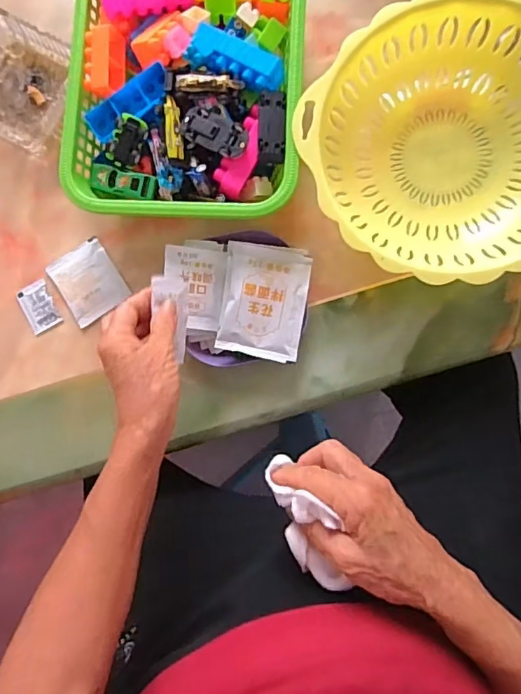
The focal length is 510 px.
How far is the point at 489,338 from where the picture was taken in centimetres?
51.7

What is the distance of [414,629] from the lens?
34.7 centimetres

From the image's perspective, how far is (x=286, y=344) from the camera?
1.616ft

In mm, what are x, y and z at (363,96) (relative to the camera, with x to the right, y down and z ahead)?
(99, -244, 482)

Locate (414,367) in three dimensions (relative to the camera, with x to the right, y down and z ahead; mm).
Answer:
(153, 17, 520)

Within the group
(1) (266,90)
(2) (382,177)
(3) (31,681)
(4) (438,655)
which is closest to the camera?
(3) (31,681)

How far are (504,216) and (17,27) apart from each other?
1.809ft

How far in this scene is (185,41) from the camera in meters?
0.457

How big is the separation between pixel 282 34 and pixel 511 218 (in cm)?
27.8

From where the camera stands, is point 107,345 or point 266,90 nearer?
point 107,345

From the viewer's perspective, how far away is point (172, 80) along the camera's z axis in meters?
0.451

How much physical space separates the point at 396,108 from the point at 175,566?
1.600 ft

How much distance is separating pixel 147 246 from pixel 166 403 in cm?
22.6

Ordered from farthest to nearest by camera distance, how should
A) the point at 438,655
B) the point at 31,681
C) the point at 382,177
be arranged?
1. the point at 382,177
2. the point at 438,655
3. the point at 31,681

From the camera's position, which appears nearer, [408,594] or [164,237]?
[408,594]

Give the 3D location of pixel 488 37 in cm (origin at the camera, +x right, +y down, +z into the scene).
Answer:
(20.5, -28.2, 45.1)

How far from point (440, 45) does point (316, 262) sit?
231 millimetres

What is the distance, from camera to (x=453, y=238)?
1.591ft

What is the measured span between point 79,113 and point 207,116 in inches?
4.91

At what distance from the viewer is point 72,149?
0.462 m

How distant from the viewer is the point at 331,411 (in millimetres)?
1027

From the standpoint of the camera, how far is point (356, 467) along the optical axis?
37.5cm

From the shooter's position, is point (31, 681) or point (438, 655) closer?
point (31, 681)
